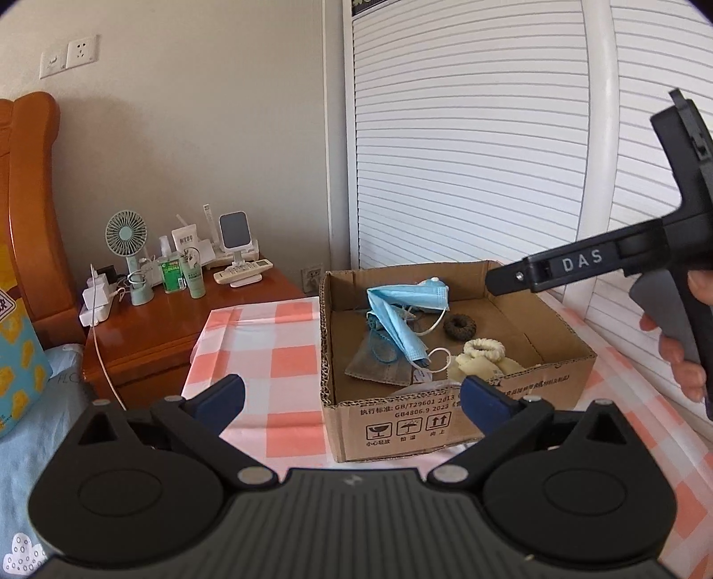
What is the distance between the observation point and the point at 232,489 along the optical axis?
0.182ft

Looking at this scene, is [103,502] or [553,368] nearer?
[103,502]

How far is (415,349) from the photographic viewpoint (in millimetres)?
319

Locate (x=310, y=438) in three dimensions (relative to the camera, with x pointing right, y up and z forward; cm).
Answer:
(-3.8, -12.9, 29.0)

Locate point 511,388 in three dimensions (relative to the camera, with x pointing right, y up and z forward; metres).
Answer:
(0.129, -0.071, 0.239)

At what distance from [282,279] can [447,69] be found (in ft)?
1.948

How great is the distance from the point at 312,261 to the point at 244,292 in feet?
1.521

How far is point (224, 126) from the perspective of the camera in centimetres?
77.9

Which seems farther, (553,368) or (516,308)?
(516,308)

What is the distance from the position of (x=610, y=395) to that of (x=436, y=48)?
726mm

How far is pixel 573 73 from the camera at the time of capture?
1.142ft

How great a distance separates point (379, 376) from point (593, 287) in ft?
1.264

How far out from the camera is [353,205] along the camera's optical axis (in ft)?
3.450

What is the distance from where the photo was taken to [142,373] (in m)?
0.500

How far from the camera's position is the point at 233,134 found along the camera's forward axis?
80.3 cm

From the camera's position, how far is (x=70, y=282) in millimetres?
555

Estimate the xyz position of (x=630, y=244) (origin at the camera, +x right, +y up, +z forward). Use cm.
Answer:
(13.3, 2.6, 11.5)

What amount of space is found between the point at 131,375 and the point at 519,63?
89.0 centimetres

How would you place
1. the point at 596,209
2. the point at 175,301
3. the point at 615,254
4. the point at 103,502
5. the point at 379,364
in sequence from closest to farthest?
the point at 103,502, the point at 615,254, the point at 379,364, the point at 596,209, the point at 175,301

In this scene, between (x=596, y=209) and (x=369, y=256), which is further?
(x=369, y=256)

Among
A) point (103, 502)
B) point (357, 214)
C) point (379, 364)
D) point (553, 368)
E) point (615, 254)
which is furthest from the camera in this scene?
point (357, 214)

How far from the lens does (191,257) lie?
624 mm
